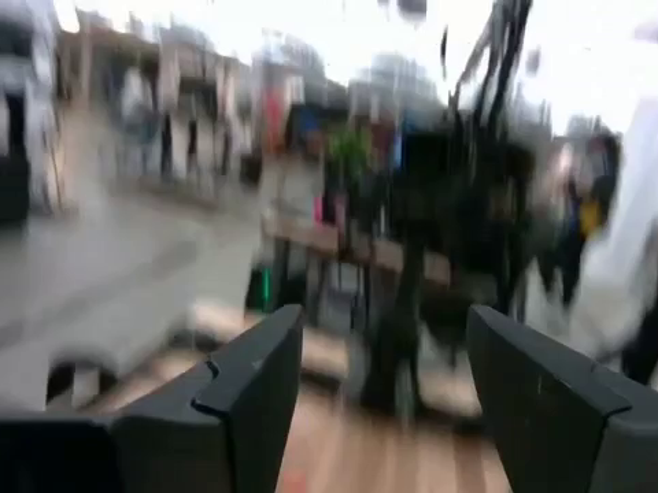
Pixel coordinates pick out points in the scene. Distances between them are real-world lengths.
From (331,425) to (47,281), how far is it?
2.70m

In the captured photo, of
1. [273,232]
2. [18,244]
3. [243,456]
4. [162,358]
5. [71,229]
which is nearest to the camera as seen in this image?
[243,456]

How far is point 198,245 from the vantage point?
3.91 meters

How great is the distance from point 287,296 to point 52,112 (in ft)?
9.68

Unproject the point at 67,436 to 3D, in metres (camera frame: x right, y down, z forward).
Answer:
(-0.021, 0.015, 0.036)

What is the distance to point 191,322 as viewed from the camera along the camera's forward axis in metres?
0.85

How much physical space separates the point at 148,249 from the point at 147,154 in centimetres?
197.9

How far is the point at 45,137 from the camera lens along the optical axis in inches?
150.70

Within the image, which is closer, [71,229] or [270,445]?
[270,445]

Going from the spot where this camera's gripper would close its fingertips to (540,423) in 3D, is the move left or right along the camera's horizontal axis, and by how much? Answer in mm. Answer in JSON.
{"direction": "right", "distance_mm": 19}

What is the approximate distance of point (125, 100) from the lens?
5.01 m

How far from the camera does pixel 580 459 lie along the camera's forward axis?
0.200 feet

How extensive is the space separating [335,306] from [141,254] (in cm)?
163.6

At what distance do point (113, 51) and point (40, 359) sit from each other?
3997mm

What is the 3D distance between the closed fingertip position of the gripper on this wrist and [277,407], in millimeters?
38

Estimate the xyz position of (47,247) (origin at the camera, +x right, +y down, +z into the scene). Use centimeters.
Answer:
(-199.1, 0.6, 322.6)

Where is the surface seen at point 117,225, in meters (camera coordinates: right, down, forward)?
(-1.853, -0.185, 3.980)

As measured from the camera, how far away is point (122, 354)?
87.15 inches

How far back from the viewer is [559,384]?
0.07 metres

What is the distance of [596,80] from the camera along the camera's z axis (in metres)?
3.99

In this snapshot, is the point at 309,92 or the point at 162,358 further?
the point at 309,92

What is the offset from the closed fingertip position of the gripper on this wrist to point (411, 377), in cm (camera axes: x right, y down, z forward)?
(12.2, 19.7, 61.9)

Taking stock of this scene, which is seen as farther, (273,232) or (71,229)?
(71,229)

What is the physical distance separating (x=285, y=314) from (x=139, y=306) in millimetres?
2849

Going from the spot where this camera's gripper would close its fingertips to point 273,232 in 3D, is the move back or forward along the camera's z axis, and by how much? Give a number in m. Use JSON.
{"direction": "forward", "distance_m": 1.676}

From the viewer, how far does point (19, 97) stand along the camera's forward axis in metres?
3.71

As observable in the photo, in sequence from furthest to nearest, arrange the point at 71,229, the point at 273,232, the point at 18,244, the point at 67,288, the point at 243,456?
the point at 71,229 → the point at 18,244 → the point at 67,288 → the point at 273,232 → the point at 243,456
